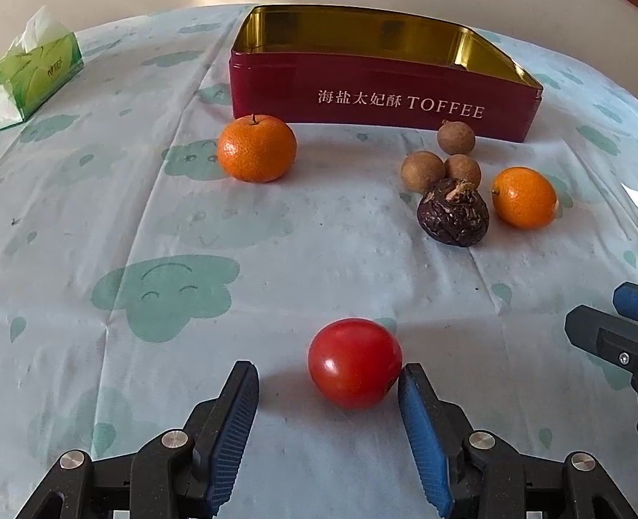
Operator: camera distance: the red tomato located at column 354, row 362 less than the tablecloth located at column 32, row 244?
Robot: Yep.
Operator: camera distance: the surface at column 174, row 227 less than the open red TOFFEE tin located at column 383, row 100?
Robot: Yep.
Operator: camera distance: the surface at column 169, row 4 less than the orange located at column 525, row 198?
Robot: Nope.
